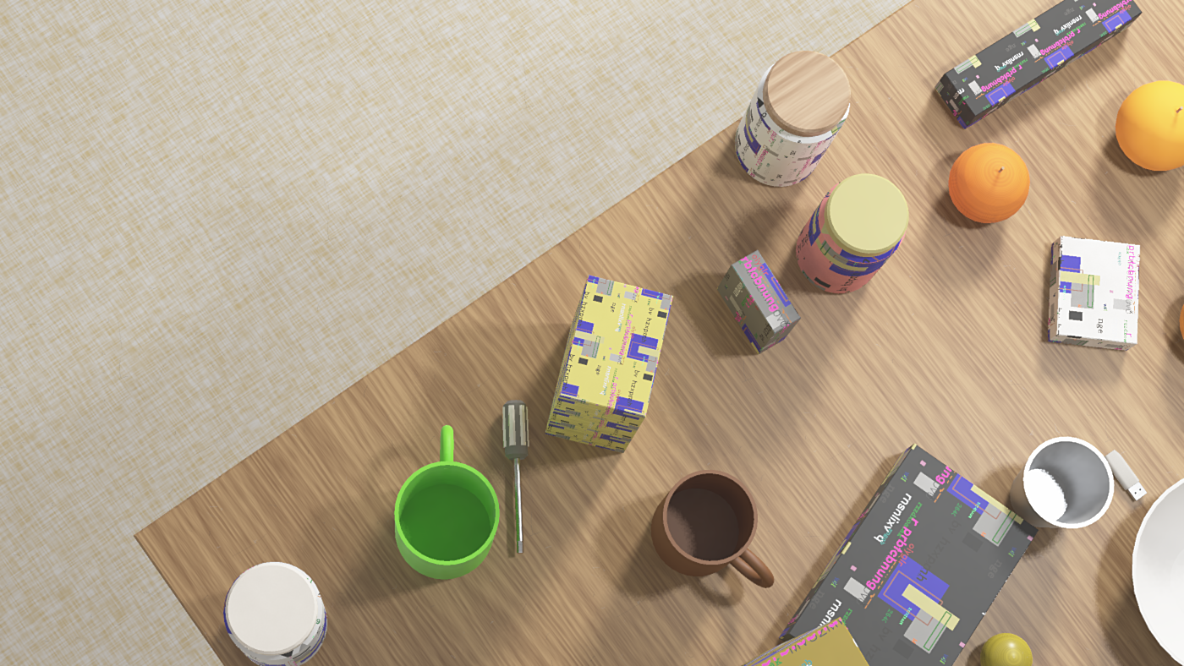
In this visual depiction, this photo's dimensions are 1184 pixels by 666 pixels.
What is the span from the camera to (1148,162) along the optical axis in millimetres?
1760

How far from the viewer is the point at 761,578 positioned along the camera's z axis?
5.313 ft

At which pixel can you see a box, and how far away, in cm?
[609,364], 154.8 cm

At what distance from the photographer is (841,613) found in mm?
1637

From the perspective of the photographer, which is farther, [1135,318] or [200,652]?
[200,652]

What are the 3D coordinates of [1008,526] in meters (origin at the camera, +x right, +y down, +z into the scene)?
(0.347, 0.161, 1.667)

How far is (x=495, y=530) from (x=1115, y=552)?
1.787 ft

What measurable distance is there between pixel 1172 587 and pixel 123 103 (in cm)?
153.7

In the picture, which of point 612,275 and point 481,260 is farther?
point 481,260

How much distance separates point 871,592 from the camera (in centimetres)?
164.3

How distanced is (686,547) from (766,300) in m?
0.218

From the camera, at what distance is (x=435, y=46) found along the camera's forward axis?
269.2cm

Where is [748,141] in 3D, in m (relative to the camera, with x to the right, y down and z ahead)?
(0.134, -0.164, 1.711)

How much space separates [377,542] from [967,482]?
49.4 centimetres

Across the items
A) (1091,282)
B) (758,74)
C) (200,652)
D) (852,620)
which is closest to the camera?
(852,620)

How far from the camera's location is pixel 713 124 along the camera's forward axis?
2.702 meters

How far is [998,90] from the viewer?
1.768m

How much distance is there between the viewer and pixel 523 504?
1.678 metres
